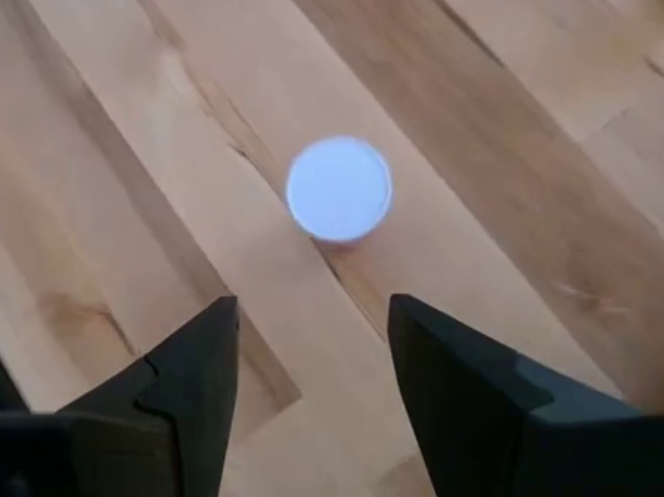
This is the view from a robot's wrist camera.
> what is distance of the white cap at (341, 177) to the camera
11.8 centimetres
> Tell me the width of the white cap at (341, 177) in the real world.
2.6 centimetres
